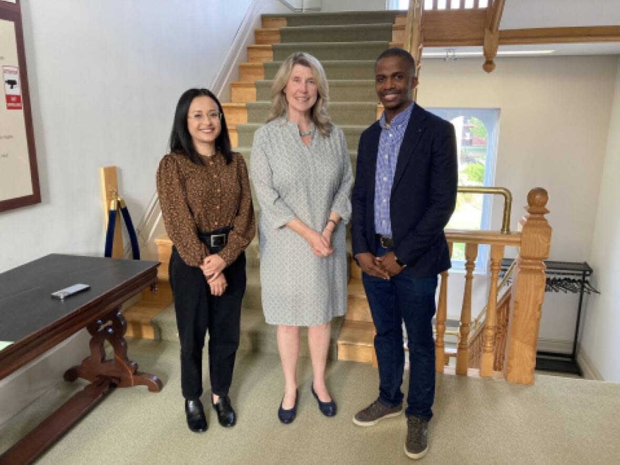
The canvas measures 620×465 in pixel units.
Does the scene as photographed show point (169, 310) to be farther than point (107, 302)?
Yes

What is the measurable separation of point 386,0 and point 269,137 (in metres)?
4.91

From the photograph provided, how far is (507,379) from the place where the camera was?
226 centimetres

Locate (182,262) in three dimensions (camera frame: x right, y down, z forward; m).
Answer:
(-0.49, 0.12, 1.75)

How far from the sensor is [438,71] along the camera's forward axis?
19.9 feet

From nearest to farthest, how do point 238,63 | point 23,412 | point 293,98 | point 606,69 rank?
point 293,98
point 23,412
point 238,63
point 606,69

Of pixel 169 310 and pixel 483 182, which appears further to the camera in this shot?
pixel 483 182

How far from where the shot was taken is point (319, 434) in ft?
6.15

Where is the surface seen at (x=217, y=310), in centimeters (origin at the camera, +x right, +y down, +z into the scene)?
(-38, 32, 187)

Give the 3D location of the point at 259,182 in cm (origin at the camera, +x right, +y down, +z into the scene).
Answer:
(-19, -19, 175)

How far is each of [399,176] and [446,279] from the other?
781 millimetres

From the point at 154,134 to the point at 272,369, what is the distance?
5.34 feet

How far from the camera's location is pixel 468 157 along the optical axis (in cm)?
649

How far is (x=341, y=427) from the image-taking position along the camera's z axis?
6.30ft

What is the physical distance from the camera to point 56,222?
2.16m

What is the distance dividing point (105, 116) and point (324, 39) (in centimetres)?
248

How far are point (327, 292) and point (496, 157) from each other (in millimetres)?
5063

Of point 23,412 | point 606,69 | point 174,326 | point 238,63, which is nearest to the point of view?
point 23,412

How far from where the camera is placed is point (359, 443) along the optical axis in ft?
5.98

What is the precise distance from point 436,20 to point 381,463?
3.68 metres

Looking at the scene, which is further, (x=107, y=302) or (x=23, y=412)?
(x=23, y=412)

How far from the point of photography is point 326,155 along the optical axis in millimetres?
1767

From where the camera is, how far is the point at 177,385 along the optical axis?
7.29 ft
